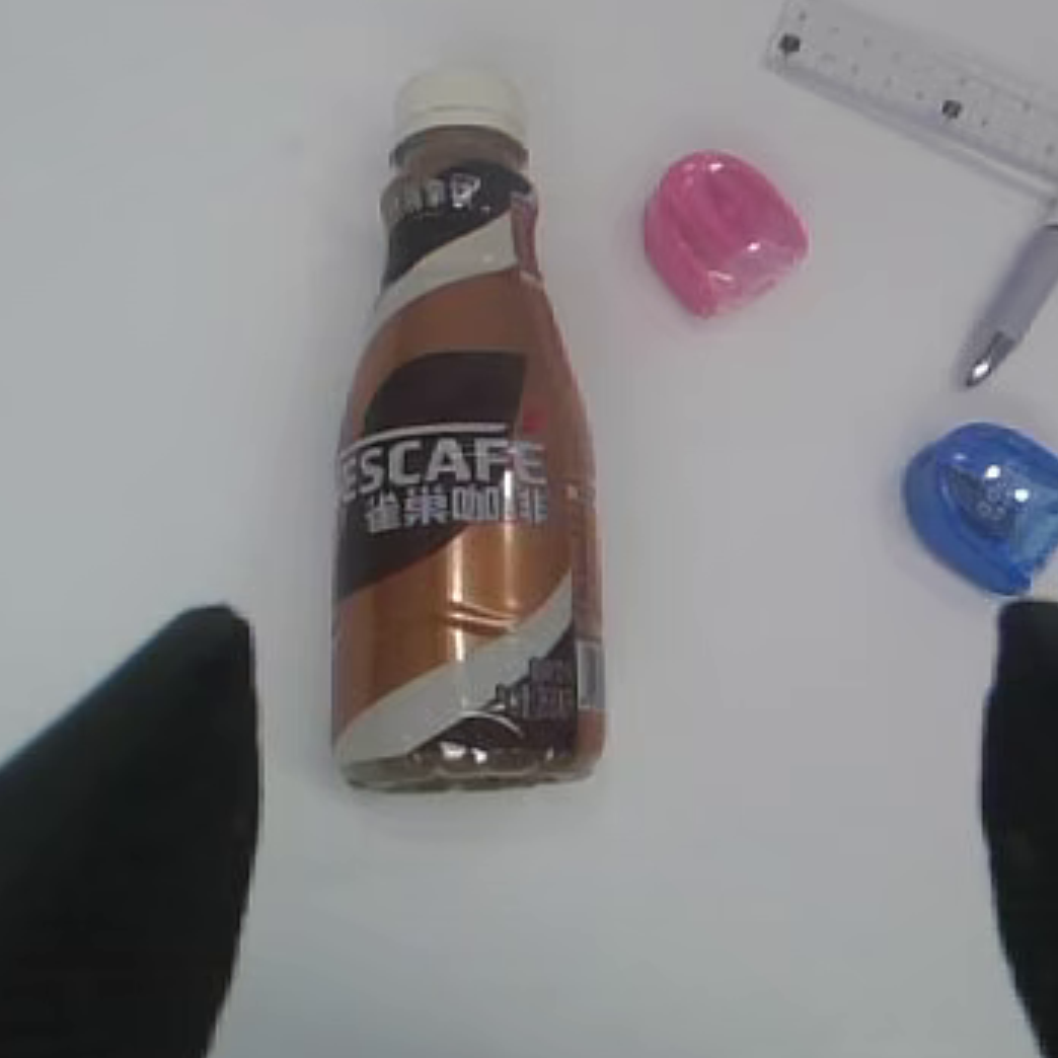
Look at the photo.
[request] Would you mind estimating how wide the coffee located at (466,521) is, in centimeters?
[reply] 5cm
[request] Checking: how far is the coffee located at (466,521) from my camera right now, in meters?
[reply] 0.30m
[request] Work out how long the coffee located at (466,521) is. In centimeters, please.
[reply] 16cm
